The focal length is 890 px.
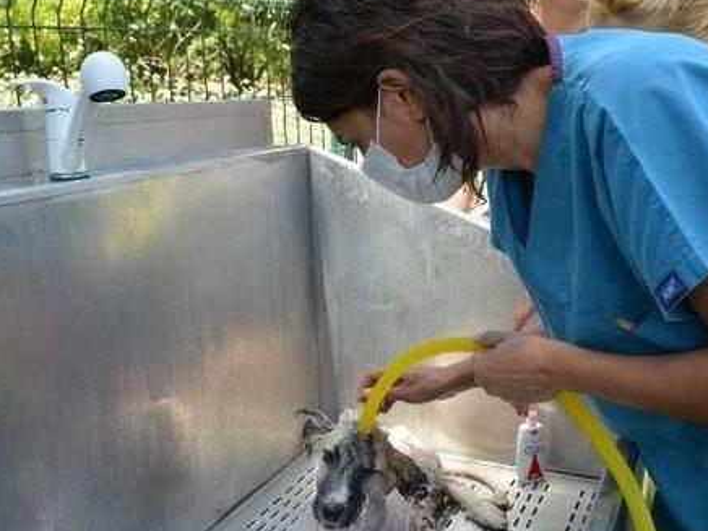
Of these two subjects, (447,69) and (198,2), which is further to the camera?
(198,2)

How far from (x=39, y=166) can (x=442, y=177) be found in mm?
775

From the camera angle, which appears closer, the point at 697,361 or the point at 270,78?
the point at 697,361

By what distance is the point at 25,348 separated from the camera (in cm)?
136

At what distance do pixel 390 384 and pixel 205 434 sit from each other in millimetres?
573

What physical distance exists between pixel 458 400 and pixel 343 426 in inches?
18.9

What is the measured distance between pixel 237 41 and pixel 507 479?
4.37 feet

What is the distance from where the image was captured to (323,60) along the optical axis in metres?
1.07

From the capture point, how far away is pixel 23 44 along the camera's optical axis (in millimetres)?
1932

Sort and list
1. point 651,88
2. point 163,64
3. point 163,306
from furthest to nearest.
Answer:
point 163,64 → point 163,306 → point 651,88

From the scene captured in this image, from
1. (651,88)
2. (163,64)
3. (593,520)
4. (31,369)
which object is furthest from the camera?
(163,64)

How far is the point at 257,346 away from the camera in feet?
6.48

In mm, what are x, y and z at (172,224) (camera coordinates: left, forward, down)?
(348, 1695, -78)

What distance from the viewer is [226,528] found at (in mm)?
1828

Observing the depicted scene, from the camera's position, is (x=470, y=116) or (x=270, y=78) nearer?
(x=470, y=116)

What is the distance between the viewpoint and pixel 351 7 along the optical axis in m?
1.05

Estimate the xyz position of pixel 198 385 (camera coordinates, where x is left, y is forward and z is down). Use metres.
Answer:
(0.31, 1.78, 0.24)

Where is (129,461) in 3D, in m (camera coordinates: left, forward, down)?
(0.41, 1.58, 0.36)

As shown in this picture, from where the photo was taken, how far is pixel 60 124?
151 cm

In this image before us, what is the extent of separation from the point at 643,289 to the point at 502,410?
1057mm

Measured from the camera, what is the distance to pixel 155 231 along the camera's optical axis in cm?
165

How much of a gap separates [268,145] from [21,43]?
2.02 ft

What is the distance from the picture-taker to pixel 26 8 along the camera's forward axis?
1.84 metres
